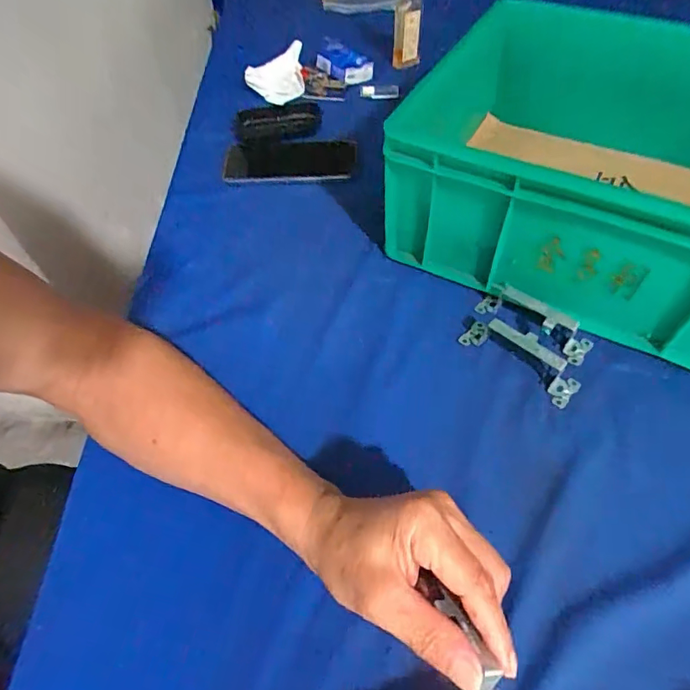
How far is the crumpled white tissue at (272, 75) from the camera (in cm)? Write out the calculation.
Opposite edges: (244, 79), (302, 46)
Real size ~ 9.4 cm
Apparent size = sqrt((302 - 244)**2 + (79 - 46)**2) = 67 px
Focal length ~ 490 px
Depth = focal length * real size / apparent size = 490 * 9.4 / 67 = 68.7 cm
